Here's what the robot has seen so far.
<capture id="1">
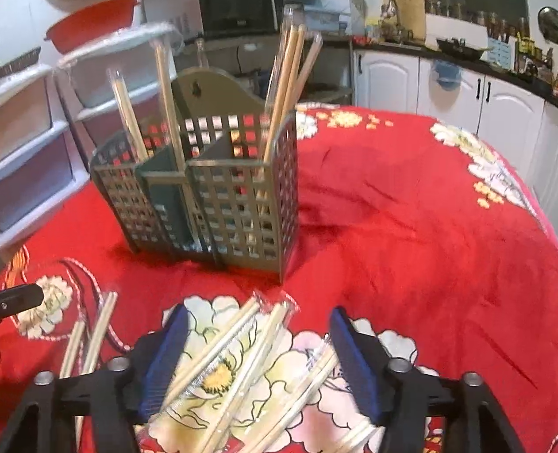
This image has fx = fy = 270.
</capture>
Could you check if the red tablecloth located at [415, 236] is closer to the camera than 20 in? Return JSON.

{"result": true}

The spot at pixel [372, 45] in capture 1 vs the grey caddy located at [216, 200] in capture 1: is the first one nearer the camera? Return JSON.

{"result": false}

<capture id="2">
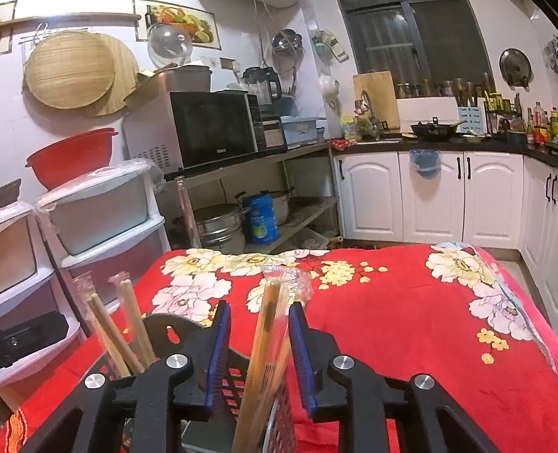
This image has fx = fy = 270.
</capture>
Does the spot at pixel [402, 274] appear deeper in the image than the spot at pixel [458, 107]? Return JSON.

{"result": false}

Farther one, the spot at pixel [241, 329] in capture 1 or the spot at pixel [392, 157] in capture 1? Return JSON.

{"result": "spot at pixel [392, 157] in capture 1"}

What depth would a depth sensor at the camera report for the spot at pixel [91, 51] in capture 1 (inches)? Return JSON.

{"result_in": 17.0}

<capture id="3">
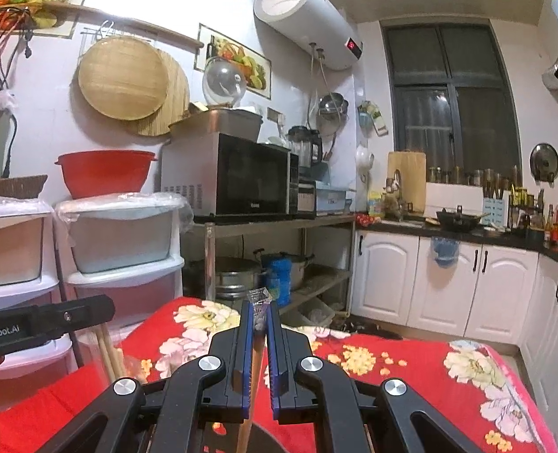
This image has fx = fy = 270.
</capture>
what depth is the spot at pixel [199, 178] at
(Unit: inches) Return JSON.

{"result_in": 32.5}

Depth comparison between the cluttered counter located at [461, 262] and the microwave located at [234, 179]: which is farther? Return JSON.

{"result": "cluttered counter"}

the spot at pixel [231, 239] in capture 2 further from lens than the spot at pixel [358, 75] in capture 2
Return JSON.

{"result": false}

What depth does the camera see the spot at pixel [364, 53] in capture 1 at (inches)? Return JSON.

{"result_in": 54.7}

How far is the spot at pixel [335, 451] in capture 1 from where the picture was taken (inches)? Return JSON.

{"result_in": 4.5}

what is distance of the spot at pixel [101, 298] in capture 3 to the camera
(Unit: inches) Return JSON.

{"result_in": 5.6}

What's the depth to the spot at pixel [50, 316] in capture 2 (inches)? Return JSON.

{"result_in": 4.4}

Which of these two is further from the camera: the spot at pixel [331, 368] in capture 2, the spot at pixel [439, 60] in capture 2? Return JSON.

{"result": "spot at pixel [439, 60] in capture 2"}

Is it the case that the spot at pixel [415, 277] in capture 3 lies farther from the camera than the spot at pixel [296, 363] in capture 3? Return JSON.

{"result": true}

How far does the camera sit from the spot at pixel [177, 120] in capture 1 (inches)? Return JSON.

{"result_in": 9.1}

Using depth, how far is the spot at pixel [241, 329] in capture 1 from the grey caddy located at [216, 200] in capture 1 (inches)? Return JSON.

{"result_in": 3.8}

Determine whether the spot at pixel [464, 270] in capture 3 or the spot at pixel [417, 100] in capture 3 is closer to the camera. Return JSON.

{"result": "spot at pixel [464, 270] in capture 3"}

